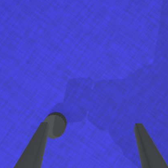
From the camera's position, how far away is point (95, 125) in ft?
0.583

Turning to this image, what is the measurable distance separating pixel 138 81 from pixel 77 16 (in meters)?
0.110

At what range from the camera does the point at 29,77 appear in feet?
0.571

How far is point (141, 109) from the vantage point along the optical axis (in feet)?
0.592

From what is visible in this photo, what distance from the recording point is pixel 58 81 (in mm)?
176

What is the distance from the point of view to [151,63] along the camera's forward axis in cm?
18.1

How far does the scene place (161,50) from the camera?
0.595 feet

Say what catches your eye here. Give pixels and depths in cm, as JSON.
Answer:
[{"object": "cap", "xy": [55, 124], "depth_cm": 15.9}]

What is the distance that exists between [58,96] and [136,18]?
13.6 cm

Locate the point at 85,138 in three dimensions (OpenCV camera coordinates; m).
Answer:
(0.001, 0.066, 0.177)

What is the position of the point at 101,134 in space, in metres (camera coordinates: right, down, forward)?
(0.021, 0.061, 0.178)

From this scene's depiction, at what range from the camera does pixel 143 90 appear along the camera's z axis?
0.592ft

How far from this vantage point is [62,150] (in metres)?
0.176

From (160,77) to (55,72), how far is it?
0.131m
